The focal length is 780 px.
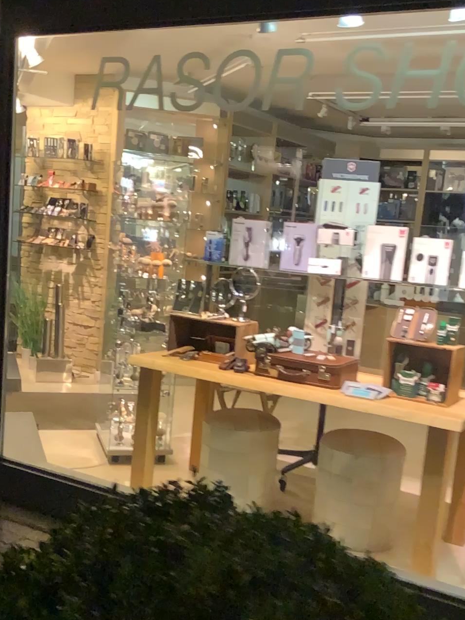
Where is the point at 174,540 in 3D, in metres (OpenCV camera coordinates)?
(-0.09, 0.34, 1.14)

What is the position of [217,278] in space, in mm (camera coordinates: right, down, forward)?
(-78, -166, 4107)

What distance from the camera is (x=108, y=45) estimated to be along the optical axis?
11.0 feet

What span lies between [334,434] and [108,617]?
2801 millimetres

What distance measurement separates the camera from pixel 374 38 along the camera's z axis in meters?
2.87

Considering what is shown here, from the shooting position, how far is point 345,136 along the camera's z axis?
2982 millimetres

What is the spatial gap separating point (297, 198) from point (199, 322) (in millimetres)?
892

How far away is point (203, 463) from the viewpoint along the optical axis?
3864 mm

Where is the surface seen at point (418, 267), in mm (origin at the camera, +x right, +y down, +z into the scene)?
(873, -199, 3701)

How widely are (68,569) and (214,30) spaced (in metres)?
2.51

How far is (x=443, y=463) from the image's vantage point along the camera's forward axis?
3.61 metres

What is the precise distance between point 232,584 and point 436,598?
1.95 m

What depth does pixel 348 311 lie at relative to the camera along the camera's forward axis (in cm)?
390

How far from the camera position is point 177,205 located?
14.7ft

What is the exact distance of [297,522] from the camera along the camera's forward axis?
1.38 m

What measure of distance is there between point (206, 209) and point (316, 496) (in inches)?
68.4

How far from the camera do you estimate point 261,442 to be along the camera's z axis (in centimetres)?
394
